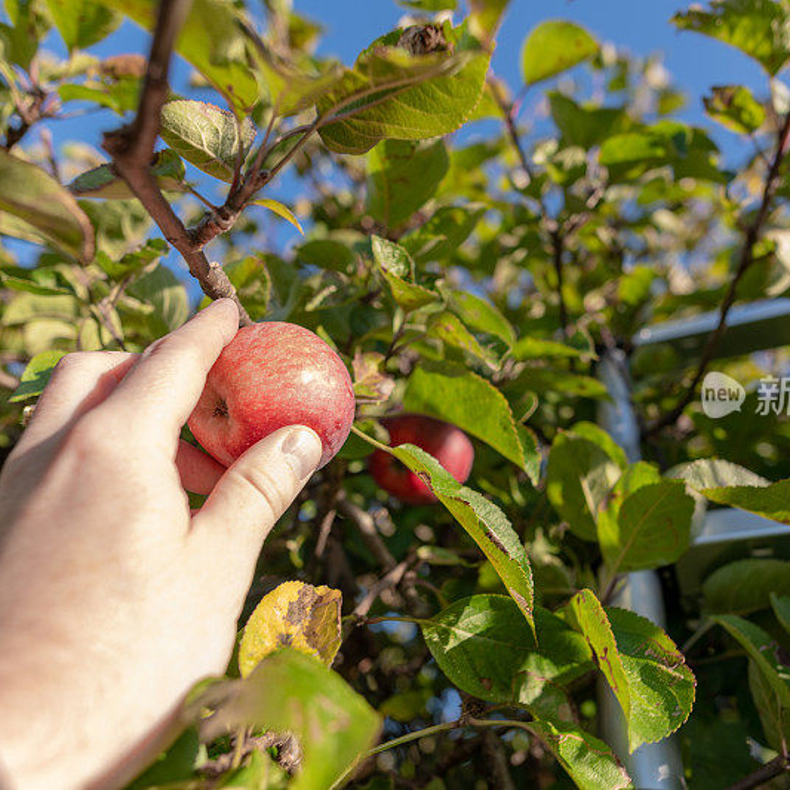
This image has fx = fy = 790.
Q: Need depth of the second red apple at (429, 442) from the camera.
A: about 49.5 cm
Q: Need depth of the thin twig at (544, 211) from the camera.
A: about 58.1 cm
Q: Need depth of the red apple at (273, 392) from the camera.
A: about 33.2 cm
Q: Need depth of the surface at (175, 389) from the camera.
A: about 28.3 cm
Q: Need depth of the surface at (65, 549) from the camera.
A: about 23.9 cm
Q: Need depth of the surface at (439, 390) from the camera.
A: about 43.5 cm
